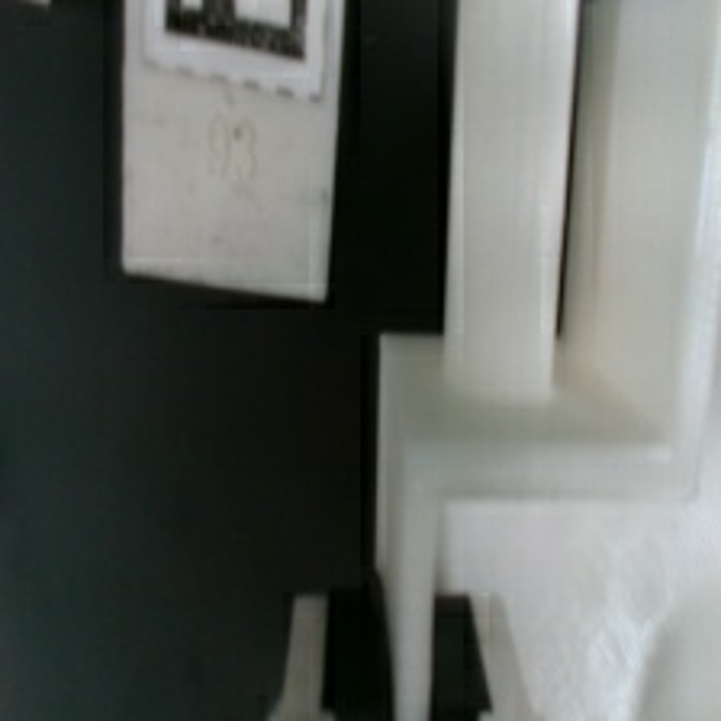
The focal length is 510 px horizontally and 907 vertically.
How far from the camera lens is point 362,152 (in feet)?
0.348

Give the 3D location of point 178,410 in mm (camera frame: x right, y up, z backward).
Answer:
(-41, -7, -112)

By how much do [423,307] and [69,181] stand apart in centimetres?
7.4

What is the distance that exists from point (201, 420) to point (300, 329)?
0.025 m

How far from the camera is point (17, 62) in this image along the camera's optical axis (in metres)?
0.098

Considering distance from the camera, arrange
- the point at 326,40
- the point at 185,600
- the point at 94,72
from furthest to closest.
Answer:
the point at 185,600, the point at 94,72, the point at 326,40

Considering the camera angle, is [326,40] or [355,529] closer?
[326,40]

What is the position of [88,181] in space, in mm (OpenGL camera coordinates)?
(-56, 20, -103)

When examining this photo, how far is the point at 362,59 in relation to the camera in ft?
0.338

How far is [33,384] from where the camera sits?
4.27 inches

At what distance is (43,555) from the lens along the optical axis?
0.377 ft

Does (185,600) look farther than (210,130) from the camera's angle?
Yes

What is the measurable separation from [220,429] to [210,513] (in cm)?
1.2

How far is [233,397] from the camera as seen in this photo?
0.113 metres

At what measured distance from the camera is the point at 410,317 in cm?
11.3

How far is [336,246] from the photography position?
109 millimetres

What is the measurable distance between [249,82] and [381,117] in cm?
3.8

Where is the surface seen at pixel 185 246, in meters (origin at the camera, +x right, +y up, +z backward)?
(-0.027, 0.009, -0.075)

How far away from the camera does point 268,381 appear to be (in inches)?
4.43

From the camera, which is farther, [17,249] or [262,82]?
[17,249]

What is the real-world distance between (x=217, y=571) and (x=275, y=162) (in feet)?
0.217

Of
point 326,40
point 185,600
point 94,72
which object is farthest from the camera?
point 185,600

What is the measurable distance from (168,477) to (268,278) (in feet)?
0.171
